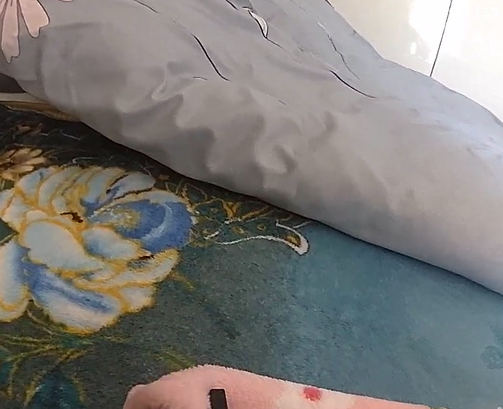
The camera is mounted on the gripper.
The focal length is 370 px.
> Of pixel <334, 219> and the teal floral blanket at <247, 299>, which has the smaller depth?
the teal floral blanket at <247, 299>
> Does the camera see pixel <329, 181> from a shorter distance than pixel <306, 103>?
yep
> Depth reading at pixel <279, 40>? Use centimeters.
52 centimeters
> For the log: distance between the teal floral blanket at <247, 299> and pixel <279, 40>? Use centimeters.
43 centimeters
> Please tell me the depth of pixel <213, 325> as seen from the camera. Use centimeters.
21 centimeters
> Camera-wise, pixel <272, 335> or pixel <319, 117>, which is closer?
pixel <272, 335>
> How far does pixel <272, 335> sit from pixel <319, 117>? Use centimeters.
21 centimeters
